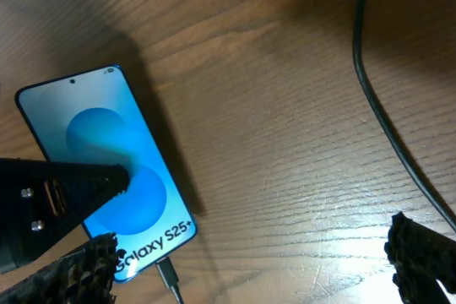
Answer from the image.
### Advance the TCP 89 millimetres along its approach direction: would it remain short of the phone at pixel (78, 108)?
Yes.

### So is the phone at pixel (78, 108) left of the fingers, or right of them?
Left.

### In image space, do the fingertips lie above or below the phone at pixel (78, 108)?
Below.

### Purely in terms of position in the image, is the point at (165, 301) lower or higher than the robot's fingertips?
Lower.

